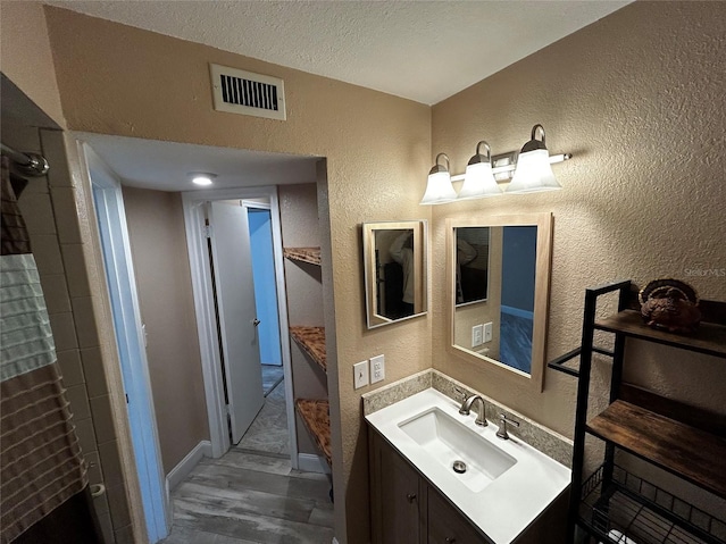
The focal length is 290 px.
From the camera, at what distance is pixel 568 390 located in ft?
3.57

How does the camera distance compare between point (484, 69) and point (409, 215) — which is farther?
point (409, 215)

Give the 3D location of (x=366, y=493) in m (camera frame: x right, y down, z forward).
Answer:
(0.02, 1.18, 1.56)

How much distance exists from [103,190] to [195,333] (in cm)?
113

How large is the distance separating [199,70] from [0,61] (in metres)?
0.49

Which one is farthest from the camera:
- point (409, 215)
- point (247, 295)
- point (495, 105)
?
point (247, 295)

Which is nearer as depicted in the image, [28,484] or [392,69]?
[28,484]

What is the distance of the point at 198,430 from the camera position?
90.0 inches

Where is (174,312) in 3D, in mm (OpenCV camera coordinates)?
(-1309, 283, 2021)

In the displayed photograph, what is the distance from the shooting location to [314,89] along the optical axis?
3.77ft

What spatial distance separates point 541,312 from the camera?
3.70 feet

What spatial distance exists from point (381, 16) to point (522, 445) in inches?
64.6

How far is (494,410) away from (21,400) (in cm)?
159

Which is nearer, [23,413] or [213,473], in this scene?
[23,413]

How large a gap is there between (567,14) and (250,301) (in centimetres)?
264

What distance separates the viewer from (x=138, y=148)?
39.3 inches

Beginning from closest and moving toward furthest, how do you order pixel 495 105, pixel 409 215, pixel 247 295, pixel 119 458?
pixel 119 458 → pixel 495 105 → pixel 409 215 → pixel 247 295

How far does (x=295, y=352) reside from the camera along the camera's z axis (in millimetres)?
2102

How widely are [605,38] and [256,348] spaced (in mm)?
2929

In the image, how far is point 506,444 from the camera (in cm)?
124

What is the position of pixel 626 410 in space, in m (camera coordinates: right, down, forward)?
(0.81, 0.42, 0.89)

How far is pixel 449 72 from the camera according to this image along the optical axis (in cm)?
117

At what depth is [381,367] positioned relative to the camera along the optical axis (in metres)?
1.49
